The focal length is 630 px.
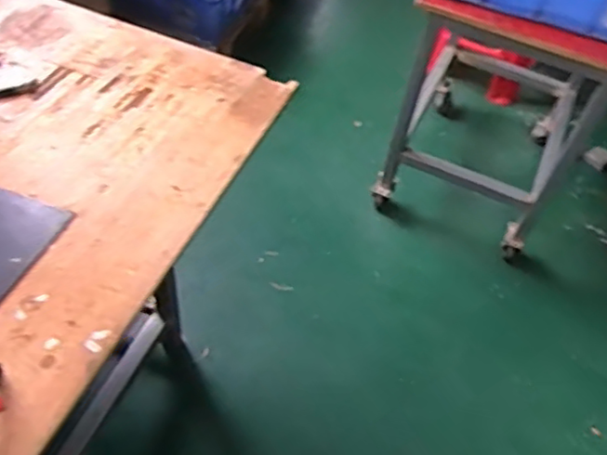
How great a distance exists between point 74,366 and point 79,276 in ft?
0.429

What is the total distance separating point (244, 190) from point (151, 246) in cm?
97.9

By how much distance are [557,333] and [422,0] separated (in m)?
0.922

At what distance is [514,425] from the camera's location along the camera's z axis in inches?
59.66

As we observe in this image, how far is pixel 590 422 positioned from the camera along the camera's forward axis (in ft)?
4.953

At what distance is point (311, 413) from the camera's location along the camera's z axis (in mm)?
1474

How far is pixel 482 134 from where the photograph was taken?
2178 mm

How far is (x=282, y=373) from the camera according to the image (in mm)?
1529

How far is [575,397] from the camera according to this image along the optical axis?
1.550 m

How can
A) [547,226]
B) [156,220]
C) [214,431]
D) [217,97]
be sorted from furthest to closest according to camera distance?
[547,226], [214,431], [217,97], [156,220]

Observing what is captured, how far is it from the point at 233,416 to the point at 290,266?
43.9 centimetres

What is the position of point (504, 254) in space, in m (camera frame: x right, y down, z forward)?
(0.564, 0.077, 1.745)

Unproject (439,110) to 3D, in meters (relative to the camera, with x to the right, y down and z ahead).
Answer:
(0.475, -0.408, 2.179)

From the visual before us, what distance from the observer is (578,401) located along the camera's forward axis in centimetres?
154.4

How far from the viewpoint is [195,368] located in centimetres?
147.8

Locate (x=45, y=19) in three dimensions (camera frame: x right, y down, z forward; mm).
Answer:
(-465, -375, 1134)

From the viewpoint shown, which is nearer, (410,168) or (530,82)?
(410,168)

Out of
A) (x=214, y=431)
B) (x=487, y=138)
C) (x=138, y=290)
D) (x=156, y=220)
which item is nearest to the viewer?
(x=138, y=290)

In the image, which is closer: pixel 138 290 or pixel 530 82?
pixel 138 290

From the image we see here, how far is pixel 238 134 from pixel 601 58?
0.830m

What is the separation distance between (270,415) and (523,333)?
0.704 meters

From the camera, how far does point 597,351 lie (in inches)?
62.99

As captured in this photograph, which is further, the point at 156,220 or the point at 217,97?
the point at 217,97
